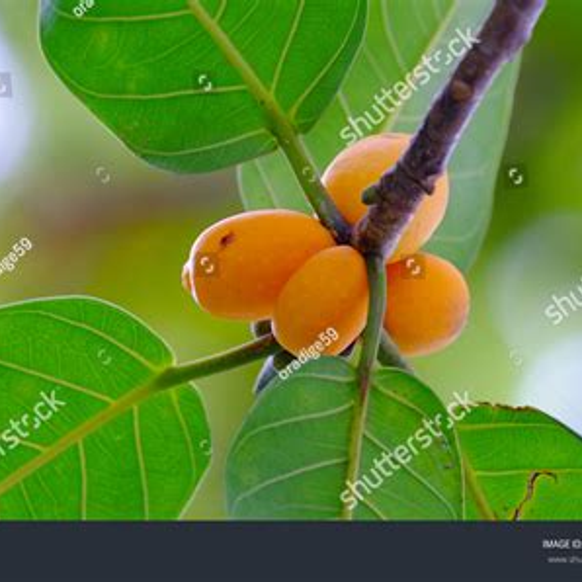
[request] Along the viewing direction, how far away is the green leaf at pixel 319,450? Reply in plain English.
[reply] Maybe 24.8 cm.
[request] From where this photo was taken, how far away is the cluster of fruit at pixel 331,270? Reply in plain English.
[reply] 23.6 cm.
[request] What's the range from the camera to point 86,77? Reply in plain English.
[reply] 25.6 cm from the camera.
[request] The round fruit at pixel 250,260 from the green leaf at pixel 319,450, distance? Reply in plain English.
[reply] That's roughly 2.8 cm.
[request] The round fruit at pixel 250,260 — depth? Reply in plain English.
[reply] I'd say 24.0 cm.
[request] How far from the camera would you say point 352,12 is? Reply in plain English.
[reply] The camera is 25.7 cm from point 352,12.
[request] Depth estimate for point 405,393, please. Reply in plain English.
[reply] The camera is 24.5 cm from point 405,393.
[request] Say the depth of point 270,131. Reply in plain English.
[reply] 26.3 cm.
